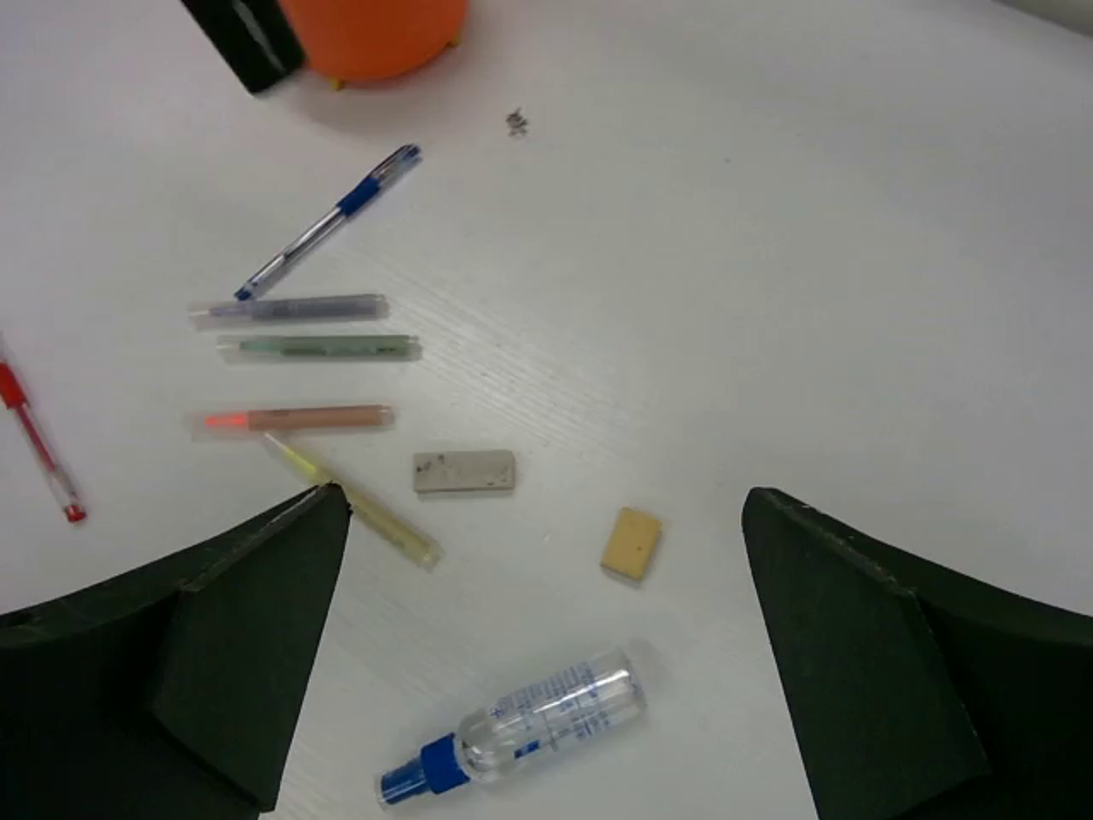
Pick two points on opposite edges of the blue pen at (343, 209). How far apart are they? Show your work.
Real span ~ 14.9 cm
Endpoints: (237, 299), (417, 147)
Apparent span = sqrt((417 - 237)**2 + (299 - 147)**2) = 236 px
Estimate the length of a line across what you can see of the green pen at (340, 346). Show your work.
Real span ~ 12.2 cm
Endpoints: (217, 348), (419, 345)
Apparent span = sqrt((419 - 217)**2 + (348 - 345)**2) = 202 px
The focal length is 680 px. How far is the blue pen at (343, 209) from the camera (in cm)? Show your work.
Depth = focal length * real span / apparent span = 680 * 14.9 / 236 = 42.9 cm
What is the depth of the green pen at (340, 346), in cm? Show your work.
Depth = focal length * real span / apparent span = 680 * 12.2 / 202 = 41.1 cm
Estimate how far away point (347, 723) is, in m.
0.333
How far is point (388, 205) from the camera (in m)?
0.428
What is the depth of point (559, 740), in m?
0.312
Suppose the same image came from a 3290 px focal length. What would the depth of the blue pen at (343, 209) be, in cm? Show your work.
Depth = focal length * real span / apparent span = 3290 * 14.9 / 236 = 207.7 cm
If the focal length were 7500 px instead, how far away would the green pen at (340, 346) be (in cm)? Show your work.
Depth = focal length * real span / apparent span = 7500 * 12.2 / 202 = 453.0 cm
